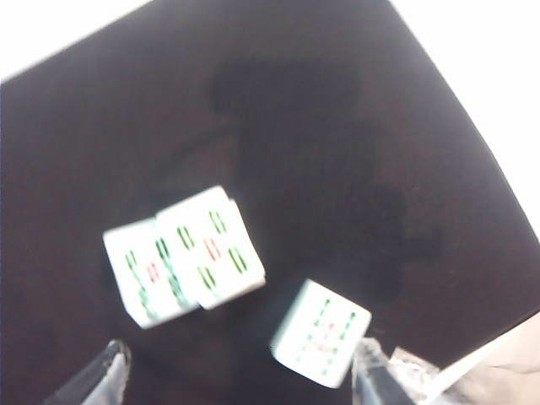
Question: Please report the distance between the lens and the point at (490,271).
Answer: About 238 mm

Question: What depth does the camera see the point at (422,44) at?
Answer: About 243 mm

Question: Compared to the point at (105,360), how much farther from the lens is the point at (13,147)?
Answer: About 121 mm

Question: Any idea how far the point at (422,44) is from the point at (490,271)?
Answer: About 148 mm

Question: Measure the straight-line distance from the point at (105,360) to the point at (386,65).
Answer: About 221 mm

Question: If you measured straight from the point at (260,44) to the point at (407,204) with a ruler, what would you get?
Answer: About 131 mm

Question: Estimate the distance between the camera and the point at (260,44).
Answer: About 228 mm

